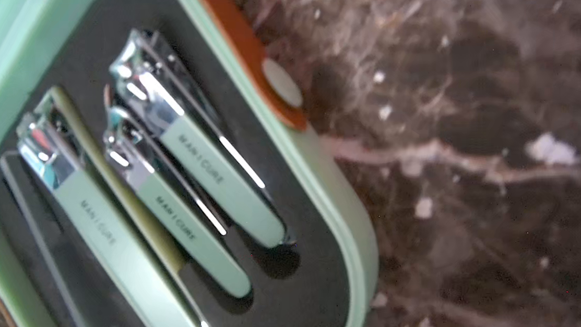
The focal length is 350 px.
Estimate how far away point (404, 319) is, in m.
0.088
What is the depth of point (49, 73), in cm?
9.3
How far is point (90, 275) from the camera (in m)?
0.107
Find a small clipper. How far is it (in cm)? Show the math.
Pixel: (157, 89)
Edge pixels: (125, 44), (267, 247)
Apparent size = √((267 - 125)² + (247 - 44)²) = 248 px
Actual size ≈ 5.6 cm
Depth = focal length · actual size / apparent size = 350 · 5.6 / 248 = 7.9 cm
